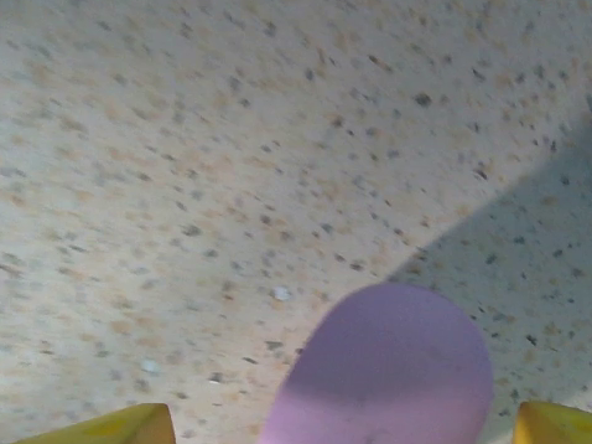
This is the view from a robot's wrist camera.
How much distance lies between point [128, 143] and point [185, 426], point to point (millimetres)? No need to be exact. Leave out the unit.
79
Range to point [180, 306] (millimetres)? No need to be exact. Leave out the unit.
132
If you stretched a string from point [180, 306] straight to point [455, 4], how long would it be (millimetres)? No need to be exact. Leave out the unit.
109
